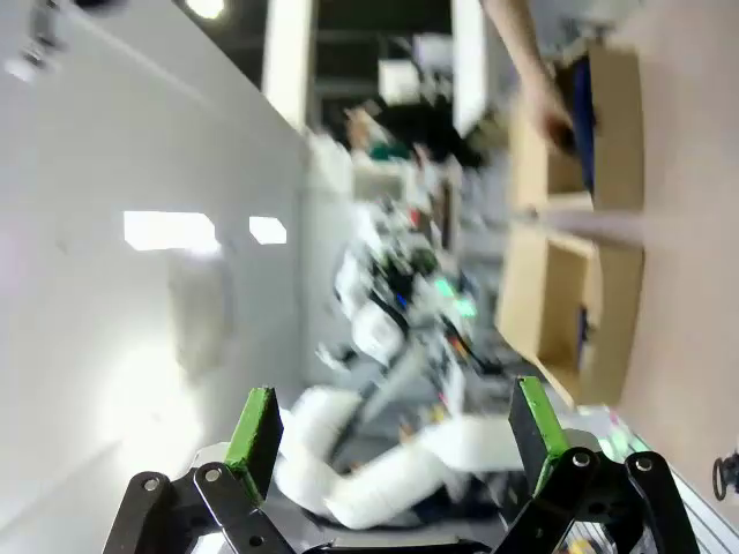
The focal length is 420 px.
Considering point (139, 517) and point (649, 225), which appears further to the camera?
point (649, 225)

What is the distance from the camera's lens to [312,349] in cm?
603.7

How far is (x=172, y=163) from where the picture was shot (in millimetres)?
2453

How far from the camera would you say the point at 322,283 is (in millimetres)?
5963

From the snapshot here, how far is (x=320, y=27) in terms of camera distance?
5907 millimetres

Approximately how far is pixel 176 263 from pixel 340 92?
4.588 m

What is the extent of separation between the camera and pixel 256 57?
212.01 inches

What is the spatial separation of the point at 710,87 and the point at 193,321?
9.947 feet

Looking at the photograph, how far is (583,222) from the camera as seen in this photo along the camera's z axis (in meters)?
0.699

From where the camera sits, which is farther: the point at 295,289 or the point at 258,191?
the point at 295,289

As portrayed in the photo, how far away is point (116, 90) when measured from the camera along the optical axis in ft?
5.736

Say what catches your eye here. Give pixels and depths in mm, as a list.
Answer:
- box [612,104]: 481 mm

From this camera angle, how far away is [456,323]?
2304mm

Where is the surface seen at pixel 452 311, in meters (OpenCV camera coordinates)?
(0.456, 0.146, 2.309)

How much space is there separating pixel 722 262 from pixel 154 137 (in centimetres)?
263.4

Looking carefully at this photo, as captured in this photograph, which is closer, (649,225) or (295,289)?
(649,225)

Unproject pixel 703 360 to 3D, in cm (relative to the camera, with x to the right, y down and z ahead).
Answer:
(38.0, 8.6, 36.8)

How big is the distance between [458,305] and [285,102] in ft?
15.071
